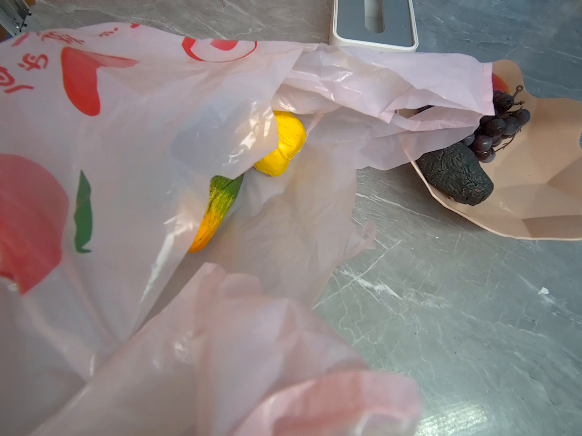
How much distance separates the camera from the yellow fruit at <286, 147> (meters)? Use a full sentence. The z-distance from the camera to the yellow fruit at <286, 147> is 0.249 m.
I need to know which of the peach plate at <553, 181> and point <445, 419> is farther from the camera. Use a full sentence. Comparing the peach plate at <553, 181> with point <445, 419>, the object at greater depth is the peach plate at <553, 181>.
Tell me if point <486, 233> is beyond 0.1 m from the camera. yep
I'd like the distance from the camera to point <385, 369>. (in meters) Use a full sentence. Relative to the camera, point <385, 369> sits at a depth of 0.234 m.
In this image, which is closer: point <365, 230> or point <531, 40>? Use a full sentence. Comparing how far point <365, 230> and point <531, 40> are from the camera, the nearer is point <365, 230>.
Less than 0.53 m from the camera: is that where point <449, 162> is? yep
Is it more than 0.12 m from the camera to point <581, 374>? yep
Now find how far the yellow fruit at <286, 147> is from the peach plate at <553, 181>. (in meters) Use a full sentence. The distance from the peach plate at <553, 181> to the yellow fruit at <286, 147> is 0.342 m.
